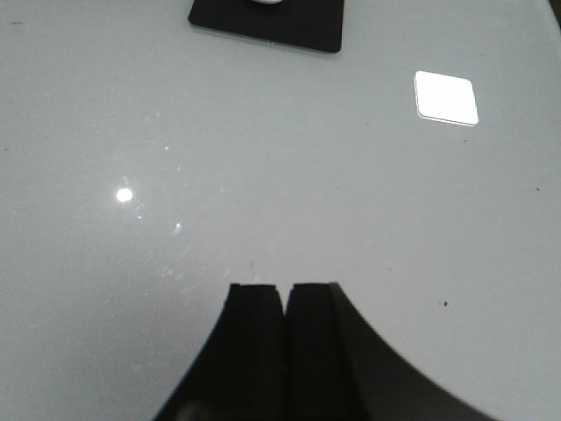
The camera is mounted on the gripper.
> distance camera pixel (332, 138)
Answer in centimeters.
40.2 cm.
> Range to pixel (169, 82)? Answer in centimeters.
41.0 cm.
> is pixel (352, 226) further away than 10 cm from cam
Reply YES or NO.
YES.
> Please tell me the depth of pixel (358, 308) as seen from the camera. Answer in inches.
12.5 in.
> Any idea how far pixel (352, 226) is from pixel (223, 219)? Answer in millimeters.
106 mm.
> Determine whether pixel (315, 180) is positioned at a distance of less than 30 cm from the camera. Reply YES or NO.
NO.
